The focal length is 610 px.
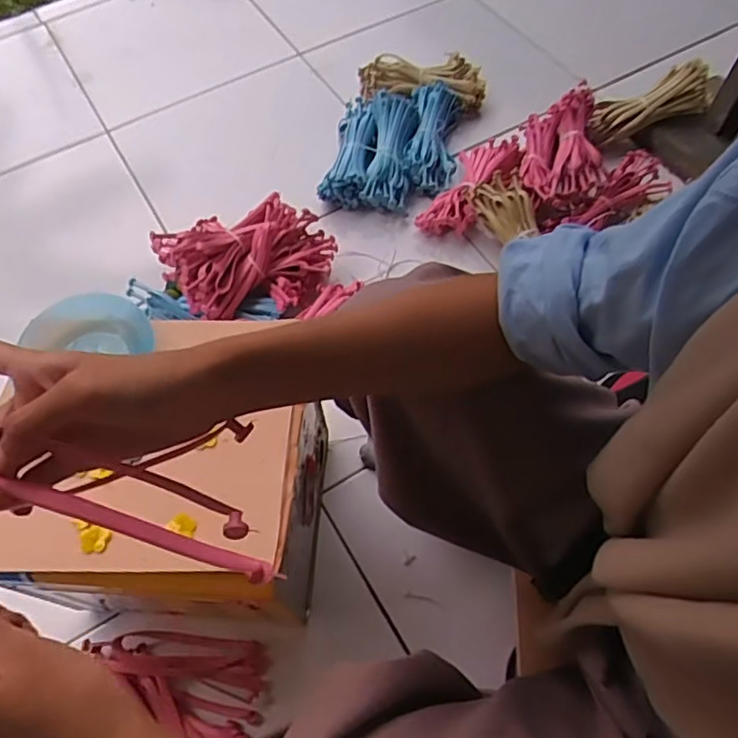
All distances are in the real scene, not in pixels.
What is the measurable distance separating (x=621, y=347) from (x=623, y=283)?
0.04 m

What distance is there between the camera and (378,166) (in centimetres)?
93.4

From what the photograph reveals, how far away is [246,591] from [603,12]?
139.8 cm

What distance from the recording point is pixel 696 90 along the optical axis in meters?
0.92

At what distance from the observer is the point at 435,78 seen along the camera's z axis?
1033 mm

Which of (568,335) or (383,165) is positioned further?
(383,165)

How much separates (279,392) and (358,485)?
1.466 feet

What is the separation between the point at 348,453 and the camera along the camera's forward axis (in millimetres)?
773

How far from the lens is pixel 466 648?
671 mm

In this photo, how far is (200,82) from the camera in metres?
1.39

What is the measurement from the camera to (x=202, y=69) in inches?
55.40

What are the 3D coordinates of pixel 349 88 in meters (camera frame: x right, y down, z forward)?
(-0.039, -0.550, 1.198)

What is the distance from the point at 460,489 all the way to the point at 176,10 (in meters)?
1.29

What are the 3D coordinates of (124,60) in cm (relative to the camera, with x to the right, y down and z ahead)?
(-50.3, -63.4, 125.7)

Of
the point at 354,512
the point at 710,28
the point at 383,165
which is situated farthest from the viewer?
the point at 710,28

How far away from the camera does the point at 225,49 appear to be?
4.497ft

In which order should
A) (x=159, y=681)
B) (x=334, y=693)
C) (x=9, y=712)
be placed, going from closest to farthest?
(x=9, y=712) < (x=334, y=693) < (x=159, y=681)

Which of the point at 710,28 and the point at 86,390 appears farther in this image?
the point at 710,28

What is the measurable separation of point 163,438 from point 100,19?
125.8cm

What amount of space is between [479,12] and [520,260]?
1083 millimetres

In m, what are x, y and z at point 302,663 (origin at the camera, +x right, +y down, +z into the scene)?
(-0.072, 0.320, 0.664)

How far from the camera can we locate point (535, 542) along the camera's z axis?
49.3 cm

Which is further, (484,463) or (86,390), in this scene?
(484,463)
